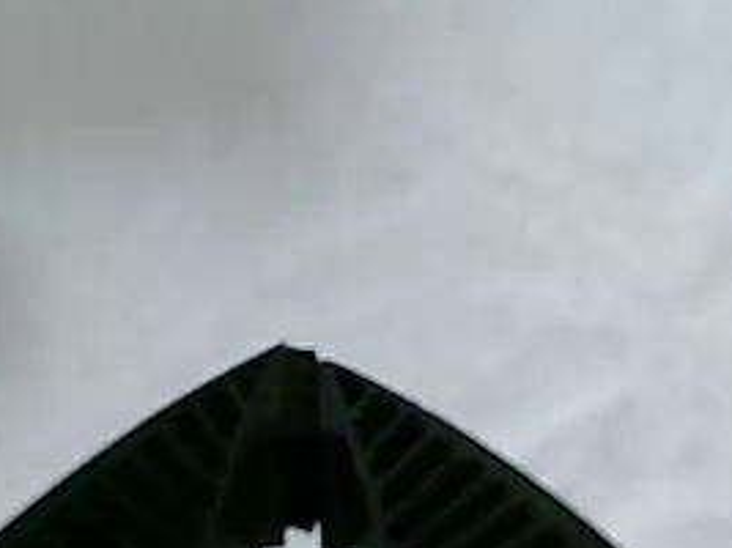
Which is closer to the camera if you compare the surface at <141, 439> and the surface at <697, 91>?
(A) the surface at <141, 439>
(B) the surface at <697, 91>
(A)
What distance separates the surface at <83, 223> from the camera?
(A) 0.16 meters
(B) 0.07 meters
(A)
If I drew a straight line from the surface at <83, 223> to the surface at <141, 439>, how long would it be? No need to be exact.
0.05 meters
